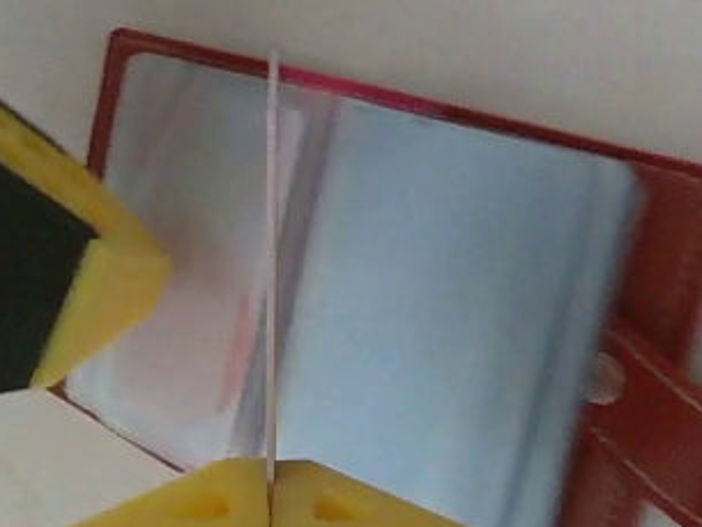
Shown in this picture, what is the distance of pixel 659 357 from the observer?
0.549 ft

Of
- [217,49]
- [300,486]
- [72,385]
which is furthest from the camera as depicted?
[72,385]

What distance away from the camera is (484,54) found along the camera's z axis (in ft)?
0.62

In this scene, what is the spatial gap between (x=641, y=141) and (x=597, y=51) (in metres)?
0.02

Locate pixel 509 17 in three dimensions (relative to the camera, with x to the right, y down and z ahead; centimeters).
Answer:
(3.2, -5.1, 18.6)

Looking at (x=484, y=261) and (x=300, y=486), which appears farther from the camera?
(x=484, y=261)

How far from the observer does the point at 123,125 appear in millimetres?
239

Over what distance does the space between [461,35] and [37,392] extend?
0.16 m

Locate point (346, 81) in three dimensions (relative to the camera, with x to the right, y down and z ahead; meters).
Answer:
(-0.001, -0.042, 0.206)

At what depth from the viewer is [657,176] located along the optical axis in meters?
0.17

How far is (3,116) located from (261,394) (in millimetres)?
85

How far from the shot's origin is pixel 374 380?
0.19m

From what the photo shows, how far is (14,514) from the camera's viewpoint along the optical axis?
0.28m

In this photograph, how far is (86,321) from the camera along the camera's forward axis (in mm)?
179

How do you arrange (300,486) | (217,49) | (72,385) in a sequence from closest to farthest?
(300,486), (217,49), (72,385)

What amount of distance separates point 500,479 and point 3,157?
0.11 meters

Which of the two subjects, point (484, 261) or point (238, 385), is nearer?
point (484, 261)

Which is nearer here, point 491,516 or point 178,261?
point 491,516

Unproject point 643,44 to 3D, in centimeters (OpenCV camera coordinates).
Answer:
(5.5, -4.1, 17.3)

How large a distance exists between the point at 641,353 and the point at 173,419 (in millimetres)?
116

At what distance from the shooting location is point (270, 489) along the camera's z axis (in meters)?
0.08

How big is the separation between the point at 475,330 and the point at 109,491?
12.8 cm

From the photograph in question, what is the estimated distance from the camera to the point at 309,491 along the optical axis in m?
0.08
